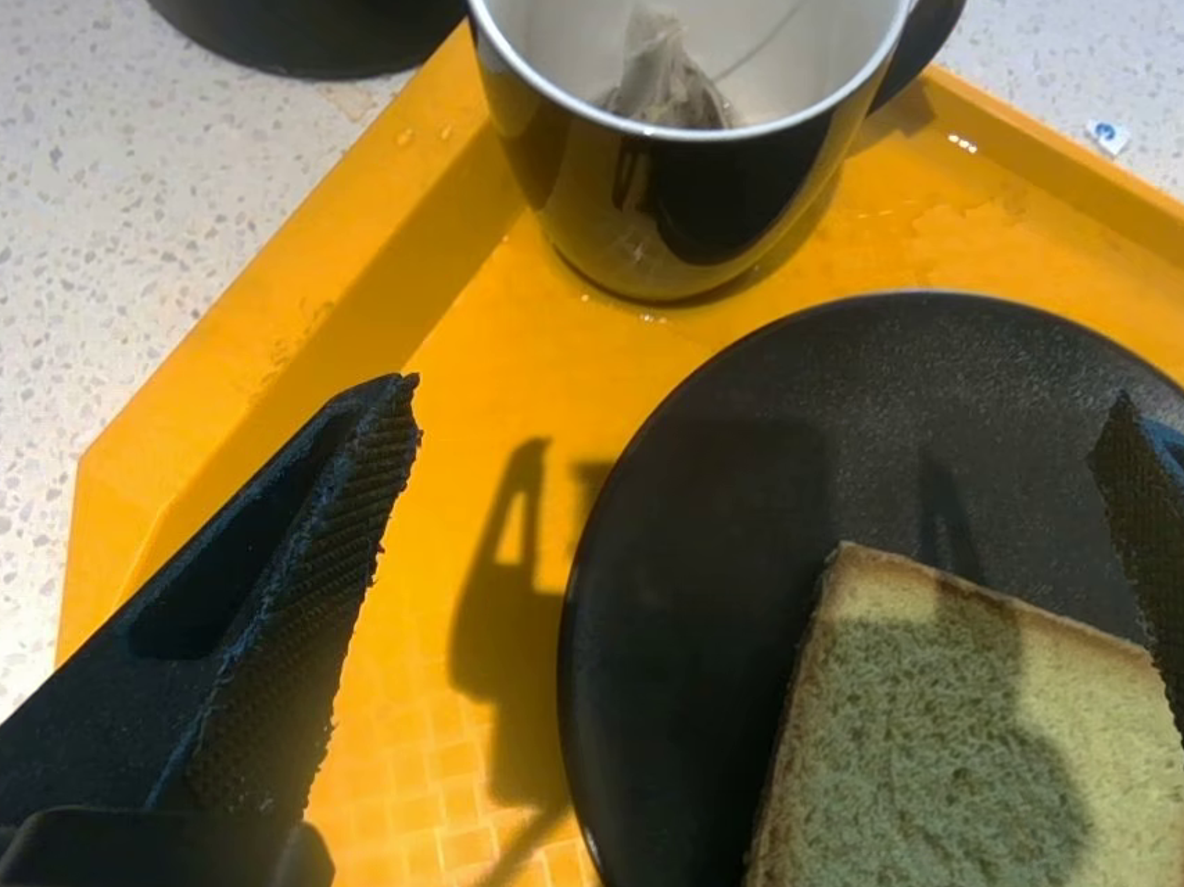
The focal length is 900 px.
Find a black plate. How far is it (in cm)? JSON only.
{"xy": [885, 426], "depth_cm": 25.1}
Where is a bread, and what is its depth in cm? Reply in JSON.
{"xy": [978, 807], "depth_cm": 20.9}
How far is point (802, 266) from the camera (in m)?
0.277
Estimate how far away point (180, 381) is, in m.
0.217
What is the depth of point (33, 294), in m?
0.248
